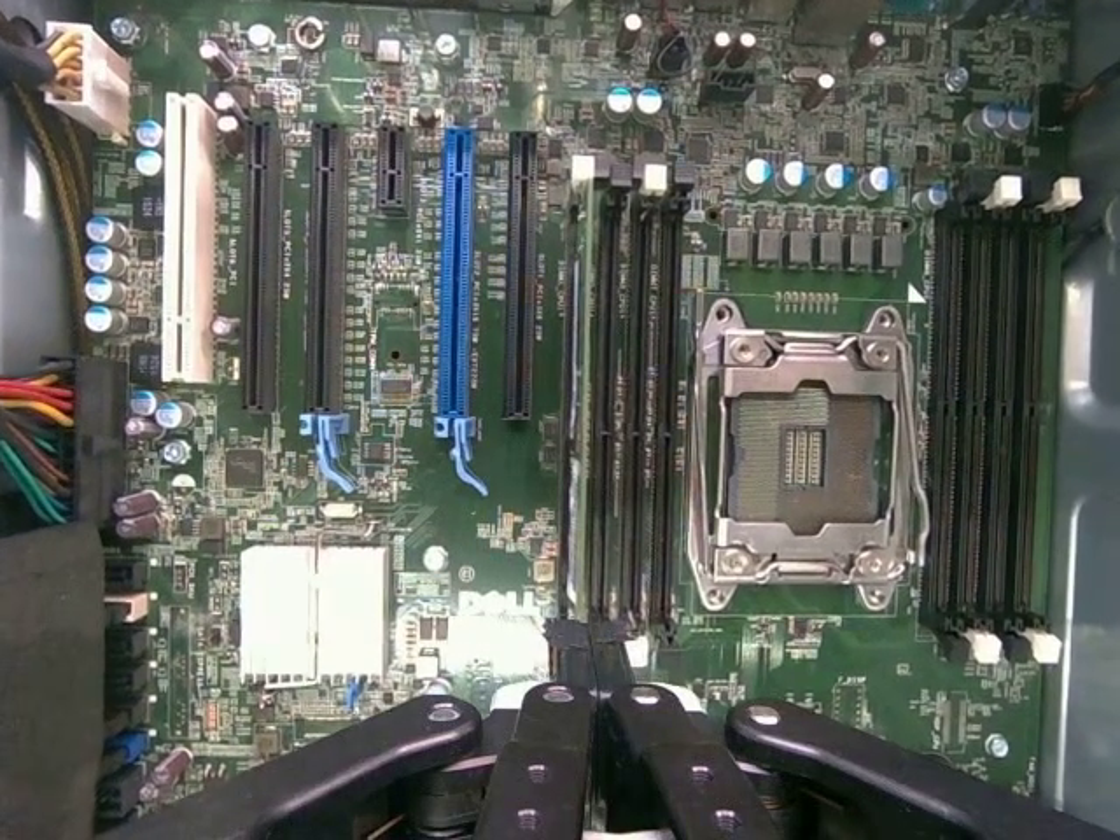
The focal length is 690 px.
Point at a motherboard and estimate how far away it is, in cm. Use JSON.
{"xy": [639, 319], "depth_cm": 22.5}
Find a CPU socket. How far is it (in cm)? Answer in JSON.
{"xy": [807, 494], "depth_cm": 22.9}
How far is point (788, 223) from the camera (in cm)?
22.8
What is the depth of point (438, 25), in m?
0.220
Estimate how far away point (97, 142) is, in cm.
21.4
